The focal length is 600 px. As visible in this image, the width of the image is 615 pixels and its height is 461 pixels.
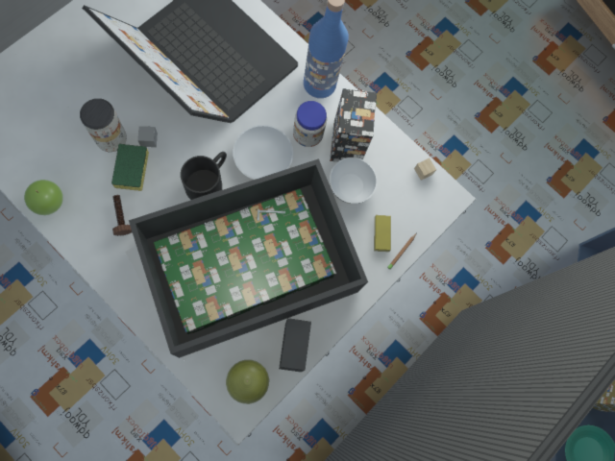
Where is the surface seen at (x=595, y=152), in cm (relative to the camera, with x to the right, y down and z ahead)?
(99.7, -27.1, 209.4)

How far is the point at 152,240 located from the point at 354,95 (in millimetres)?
501

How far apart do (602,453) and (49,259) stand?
1.775 meters

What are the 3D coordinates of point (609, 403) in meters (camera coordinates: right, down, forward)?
(0.847, 0.486, 1.693)

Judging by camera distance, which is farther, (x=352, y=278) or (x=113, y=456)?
(x=113, y=456)

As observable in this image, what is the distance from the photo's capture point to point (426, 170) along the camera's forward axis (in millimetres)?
1289

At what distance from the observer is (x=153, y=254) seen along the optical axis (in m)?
1.225

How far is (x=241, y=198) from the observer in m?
1.207

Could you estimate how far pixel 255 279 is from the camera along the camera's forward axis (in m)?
1.175

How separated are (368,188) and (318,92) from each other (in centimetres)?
24.1

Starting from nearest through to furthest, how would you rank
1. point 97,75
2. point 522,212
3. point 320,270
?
point 320,270, point 97,75, point 522,212

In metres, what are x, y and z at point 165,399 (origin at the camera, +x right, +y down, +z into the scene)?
(-0.416, 0.495, 1.773)

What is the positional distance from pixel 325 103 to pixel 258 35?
21.8 centimetres

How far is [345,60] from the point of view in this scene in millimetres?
2112

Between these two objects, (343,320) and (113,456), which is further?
(113,456)

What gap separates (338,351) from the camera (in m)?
1.848

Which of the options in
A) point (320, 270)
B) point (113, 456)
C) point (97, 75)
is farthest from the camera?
point (113, 456)

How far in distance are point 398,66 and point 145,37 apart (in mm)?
1057

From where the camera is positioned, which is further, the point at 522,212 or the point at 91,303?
the point at 522,212

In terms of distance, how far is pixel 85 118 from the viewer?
1164 millimetres

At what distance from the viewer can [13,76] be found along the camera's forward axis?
51.44 inches

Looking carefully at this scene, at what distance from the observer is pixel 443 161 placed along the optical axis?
2.040 meters

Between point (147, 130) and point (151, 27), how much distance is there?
260 mm
